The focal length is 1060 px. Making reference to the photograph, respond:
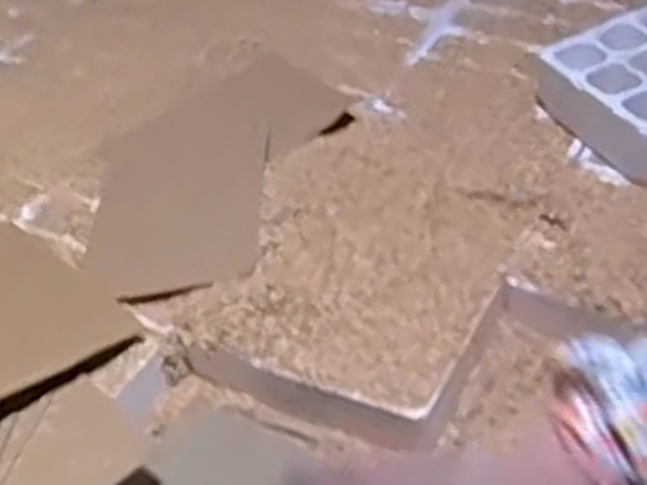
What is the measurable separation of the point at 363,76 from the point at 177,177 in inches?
10.23

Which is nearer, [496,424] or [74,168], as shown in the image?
[496,424]

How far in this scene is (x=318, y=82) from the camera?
46.88 inches

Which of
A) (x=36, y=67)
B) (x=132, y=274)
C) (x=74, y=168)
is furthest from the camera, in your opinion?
(x=36, y=67)

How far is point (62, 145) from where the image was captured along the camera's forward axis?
120.1cm

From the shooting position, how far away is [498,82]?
118.8 cm

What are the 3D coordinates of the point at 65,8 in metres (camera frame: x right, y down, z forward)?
(-0.345, -0.315, 1.446)

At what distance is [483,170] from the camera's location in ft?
3.491

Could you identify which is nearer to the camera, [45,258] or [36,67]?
[45,258]

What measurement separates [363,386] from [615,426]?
42.9 centimetres

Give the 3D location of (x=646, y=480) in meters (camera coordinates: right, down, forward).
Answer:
(0.141, 0.104, 0.461)

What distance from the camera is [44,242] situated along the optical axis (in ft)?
3.505

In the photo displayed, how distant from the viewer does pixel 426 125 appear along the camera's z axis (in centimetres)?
114.9

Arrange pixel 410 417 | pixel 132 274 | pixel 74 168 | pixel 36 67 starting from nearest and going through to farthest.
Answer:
pixel 410 417, pixel 132 274, pixel 74 168, pixel 36 67

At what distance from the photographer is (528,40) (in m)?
1.252

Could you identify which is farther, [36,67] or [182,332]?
[36,67]

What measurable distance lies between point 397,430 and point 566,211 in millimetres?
269

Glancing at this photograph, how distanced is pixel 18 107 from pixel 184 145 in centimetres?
23.6

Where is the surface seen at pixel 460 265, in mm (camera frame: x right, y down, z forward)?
(125, 21, 964)

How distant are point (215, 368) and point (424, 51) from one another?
19.48 inches

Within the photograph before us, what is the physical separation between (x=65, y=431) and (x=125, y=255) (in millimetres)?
225

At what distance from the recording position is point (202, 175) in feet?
3.669

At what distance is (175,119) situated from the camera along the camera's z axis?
3.929 ft
